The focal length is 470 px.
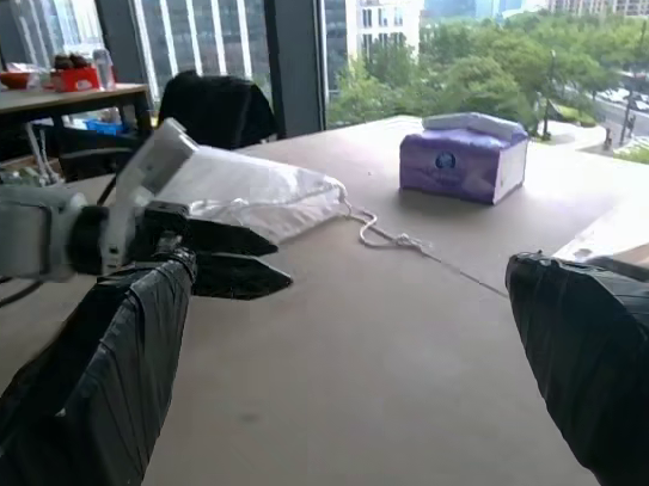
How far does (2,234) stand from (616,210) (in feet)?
1.775

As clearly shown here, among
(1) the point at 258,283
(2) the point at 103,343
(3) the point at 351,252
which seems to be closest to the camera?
(2) the point at 103,343

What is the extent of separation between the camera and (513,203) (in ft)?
1.793

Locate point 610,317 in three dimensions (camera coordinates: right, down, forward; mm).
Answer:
(42, 11, 71)

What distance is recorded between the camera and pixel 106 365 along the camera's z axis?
6.2cm

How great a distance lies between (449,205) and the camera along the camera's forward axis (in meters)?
0.548

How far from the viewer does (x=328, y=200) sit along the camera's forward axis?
53.5 cm

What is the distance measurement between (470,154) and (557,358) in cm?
47.3

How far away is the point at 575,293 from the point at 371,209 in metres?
0.463

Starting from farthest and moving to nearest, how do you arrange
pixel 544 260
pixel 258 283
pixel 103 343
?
1. pixel 258 283
2. pixel 544 260
3. pixel 103 343

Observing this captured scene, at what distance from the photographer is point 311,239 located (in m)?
0.471

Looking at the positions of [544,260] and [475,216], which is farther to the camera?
[475,216]

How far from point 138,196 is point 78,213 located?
0.042m

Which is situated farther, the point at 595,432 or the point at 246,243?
the point at 246,243

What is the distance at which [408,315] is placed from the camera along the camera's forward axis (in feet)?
1.147

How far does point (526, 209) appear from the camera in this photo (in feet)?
1.747

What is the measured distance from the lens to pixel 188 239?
0.313 meters

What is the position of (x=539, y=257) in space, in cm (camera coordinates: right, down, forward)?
(4.3, 0.3, 9.6)

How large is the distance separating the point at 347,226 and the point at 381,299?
14.6cm

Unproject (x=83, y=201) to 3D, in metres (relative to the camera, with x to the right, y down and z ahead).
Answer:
(-0.168, -0.029, 0.317)

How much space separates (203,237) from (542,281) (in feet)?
0.846

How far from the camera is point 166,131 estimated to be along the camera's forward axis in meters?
0.312

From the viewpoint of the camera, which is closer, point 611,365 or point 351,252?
point 611,365
